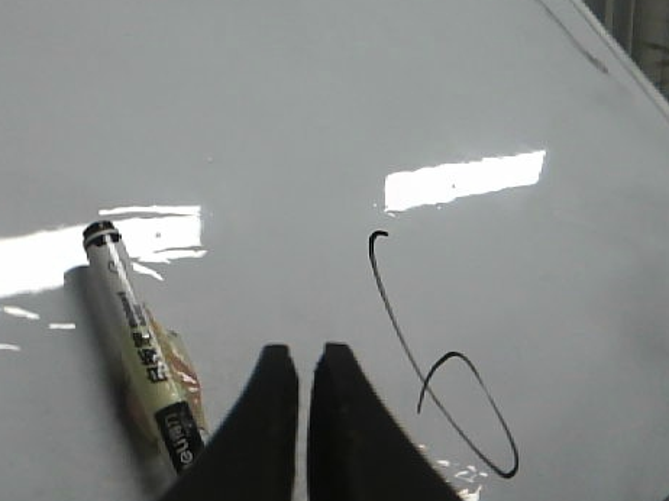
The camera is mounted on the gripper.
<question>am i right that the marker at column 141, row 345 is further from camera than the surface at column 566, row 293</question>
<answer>no</answer>
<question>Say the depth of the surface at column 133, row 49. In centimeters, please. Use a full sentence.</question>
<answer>The camera is separated from the surface at column 133, row 49 by 36.3 cm.</answer>
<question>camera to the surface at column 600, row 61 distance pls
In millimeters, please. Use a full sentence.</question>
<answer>From the viewpoint of this photo, the surface at column 600, row 61 is 642 mm away.</answer>
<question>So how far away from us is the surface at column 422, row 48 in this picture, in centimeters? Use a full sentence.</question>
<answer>Seen from the camera, the surface at column 422, row 48 lies at a depth of 50.4 cm.</answer>
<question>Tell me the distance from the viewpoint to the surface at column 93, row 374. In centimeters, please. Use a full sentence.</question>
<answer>The camera sees the surface at column 93, row 374 at a depth of 26.6 cm.</answer>
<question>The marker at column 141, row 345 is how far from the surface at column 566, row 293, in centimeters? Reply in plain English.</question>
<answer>Straight-line distance, the surface at column 566, row 293 to the marker at column 141, row 345: 27.2 cm.</answer>
